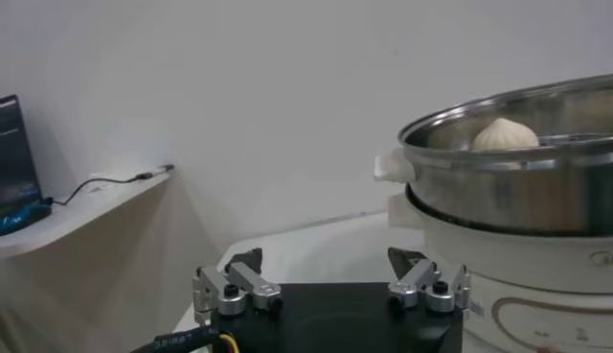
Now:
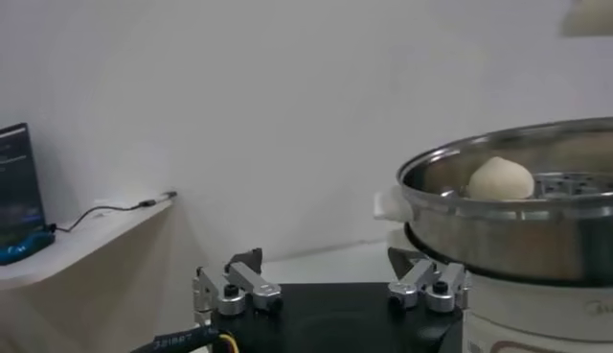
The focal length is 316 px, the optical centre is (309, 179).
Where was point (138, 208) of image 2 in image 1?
[135, 181]
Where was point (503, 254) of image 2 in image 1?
[507, 207]
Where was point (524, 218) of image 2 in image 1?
[529, 168]
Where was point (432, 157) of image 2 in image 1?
[435, 120]
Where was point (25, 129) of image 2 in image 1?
[15, 101]
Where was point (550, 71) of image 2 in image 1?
[558, 33]
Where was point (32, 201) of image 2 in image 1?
[27, 176]
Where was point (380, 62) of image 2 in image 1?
[381, 26]
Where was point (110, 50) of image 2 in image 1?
[99, 16]
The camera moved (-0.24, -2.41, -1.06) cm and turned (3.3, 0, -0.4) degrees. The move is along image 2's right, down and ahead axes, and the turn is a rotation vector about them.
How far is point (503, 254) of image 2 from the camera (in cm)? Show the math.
Same point in image 1: (507, 207)
Lens distortion: small
Corrected for the turn = (507, 207) rotated by (-3.3, 0, 0.4) degrees = (508, 227)
Parallax in y = 227 - 254 = -27 px
Pixels from centre = 227 - 179 = 48 px
Depth = (focal length * move down - pixels from centre * move ahead) / parallax = (316 * (-2.41) - 48 * (-1.06)) / (-27) = (-761.56 - (-50.88)) / (-27) = -710.68 / (-27) = 26.3 cm
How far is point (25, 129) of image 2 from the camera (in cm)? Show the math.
Same point in image 1: (15, 101)
Lens distortion: small
Corrected for the turn = (15, 101) rotated by (-3.3, 0, 0.4) degrees = (19, 118)
Parallax in y = 118 - 129 = -11 px
Pixels from centre = 118 - 179 = -61 px
Depth = (focal length * move down - pixels from centre * move ahead) / parallax = (316 * (-2.41) - (-61) * (-1.06)) / (-11) = (-761.56 - 64.66) / (-11) = -826.22 / (-11) = 75.1 cm
